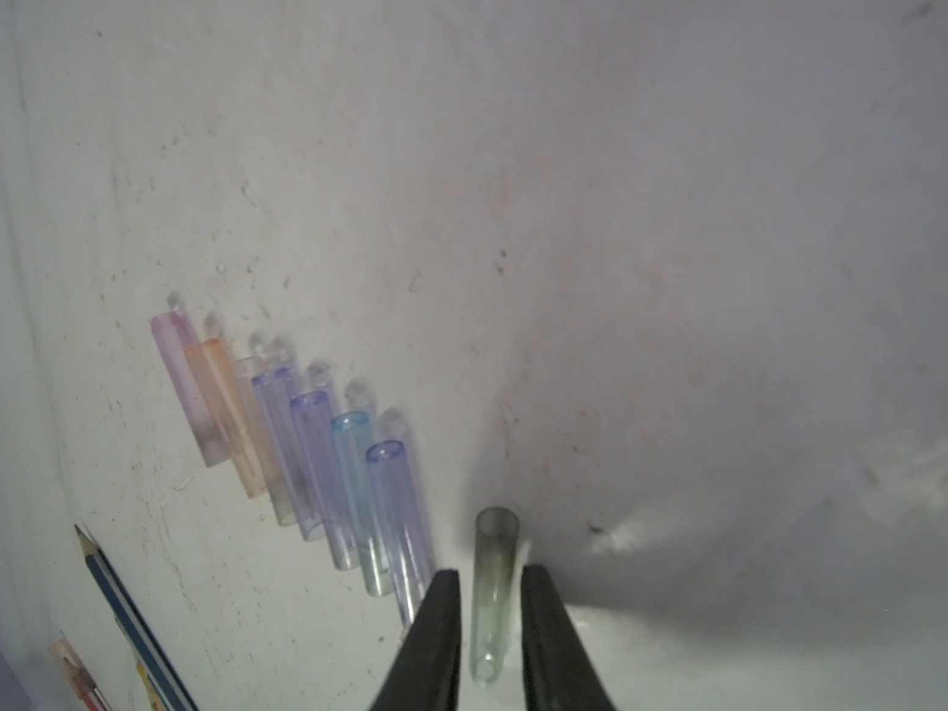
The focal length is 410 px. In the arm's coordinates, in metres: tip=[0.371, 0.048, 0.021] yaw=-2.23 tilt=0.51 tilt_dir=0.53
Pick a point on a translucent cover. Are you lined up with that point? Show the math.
Translucent cover: at (173, 336)
Spot straight below the gripper: (496, 577)
Gap right in the picture: about -0.111 m
Gap up in the picture: about 0.044 m
Picture right, in the arm's axes = (cos(yaw), sin(yaw)) = (cos(-2.23), sin(-2.23)) = (-0.612, -0.790)
Picture up, in the arm's axes = (-sin(yaw), cos(yaw)) = (0.790, -0.612)
Move = gap right * picture right + gap up * picture up = -0.111 * (-0.612, -0.790) + 0.044 * (0.790, -0.612) = (0.103, 0.061) m
Goal = tip + move = (0.371, 0.048) + (0.103, 0.061) = (0.474, 0.109) m
Length of the move = sqrt(0.103^2 + 0.061^2) = 0.120 m
Lined up (within 0.02 m)? 0.120 >= 0.02, so no
